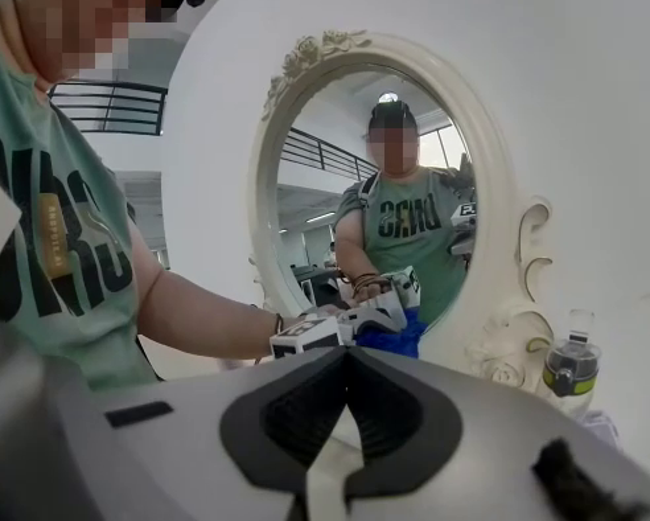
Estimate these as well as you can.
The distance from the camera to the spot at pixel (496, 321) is 7.5 inches.
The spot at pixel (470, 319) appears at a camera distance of 8.2 inches.
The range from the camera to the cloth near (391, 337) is 10.9 inches.
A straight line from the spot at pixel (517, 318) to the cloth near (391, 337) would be 6.8 inches long.
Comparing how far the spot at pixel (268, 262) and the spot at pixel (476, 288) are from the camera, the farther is the spot at pixel (268, 262).
